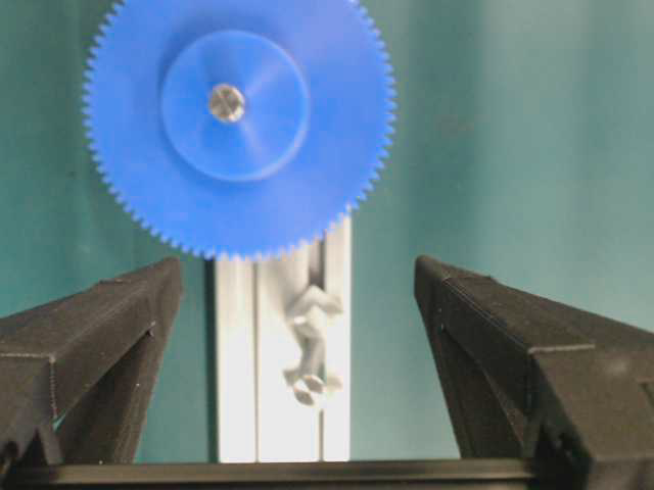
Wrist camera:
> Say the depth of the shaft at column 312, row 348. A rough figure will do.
Roughly 289 mm from the viewpoint.
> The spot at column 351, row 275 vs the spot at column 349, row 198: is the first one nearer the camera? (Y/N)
N
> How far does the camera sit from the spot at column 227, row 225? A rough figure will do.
It's about 264 mm away.
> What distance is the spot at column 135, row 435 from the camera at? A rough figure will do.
Close to 136 mm.
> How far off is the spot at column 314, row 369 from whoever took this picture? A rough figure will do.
The spot at column 314, row 369 sits about 287 mm away.
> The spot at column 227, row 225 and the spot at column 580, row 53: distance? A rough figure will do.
Estimated: 183 mm.
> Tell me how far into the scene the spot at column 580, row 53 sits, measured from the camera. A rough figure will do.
About 302 mm.
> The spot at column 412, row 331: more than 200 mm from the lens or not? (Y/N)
Y
